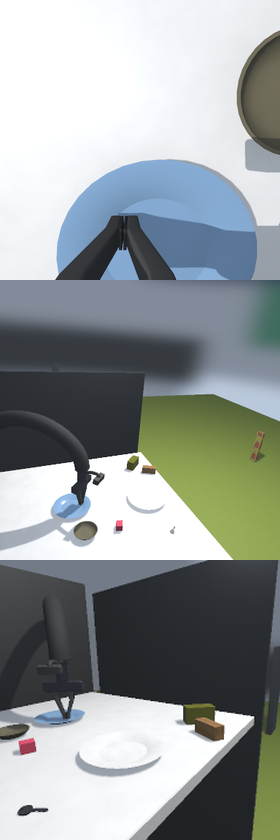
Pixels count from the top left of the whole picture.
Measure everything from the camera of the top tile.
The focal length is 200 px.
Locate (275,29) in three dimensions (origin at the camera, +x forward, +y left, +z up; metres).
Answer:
(0.161, -0.108, 0.088)

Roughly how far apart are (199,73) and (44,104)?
5.00 inches

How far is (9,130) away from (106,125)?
7.9 centimetres

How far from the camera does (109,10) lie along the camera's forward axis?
15.6cm

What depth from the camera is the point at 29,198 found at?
0.566 ft

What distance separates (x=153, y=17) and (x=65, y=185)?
0.153m

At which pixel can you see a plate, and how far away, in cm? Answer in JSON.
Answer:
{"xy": [170, 218], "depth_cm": 17.4}

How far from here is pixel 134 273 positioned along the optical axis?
0.590 ft

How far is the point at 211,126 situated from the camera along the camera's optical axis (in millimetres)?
169

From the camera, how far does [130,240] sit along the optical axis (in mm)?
136

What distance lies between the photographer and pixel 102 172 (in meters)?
0.172

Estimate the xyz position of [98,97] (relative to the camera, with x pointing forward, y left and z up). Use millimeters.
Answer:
(164, 34, 35)

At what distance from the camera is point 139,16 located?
6.17 inches

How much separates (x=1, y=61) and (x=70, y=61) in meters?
0.053

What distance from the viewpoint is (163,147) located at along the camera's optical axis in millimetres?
170
